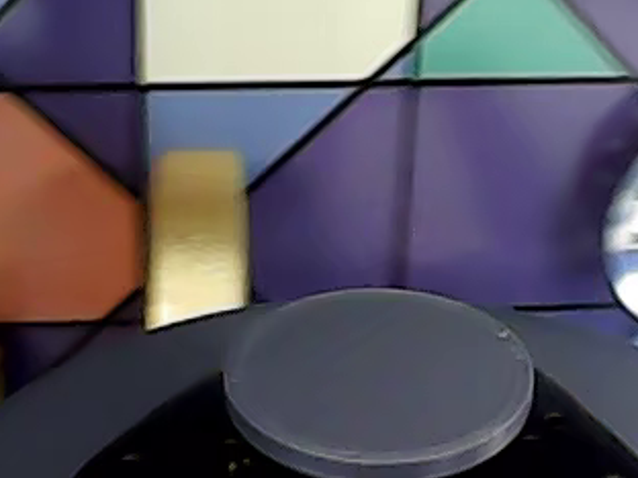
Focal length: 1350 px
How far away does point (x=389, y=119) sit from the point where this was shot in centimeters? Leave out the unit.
27.7
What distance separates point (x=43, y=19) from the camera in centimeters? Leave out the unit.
25.9
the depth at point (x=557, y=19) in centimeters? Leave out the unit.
26.9
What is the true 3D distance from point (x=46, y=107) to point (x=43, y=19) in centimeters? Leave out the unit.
1.9
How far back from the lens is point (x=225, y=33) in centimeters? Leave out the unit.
26.4
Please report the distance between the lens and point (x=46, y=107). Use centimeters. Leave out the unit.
26.8
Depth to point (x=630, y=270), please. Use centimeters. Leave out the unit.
28.5
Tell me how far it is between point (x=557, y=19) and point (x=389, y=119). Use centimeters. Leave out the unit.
4.0
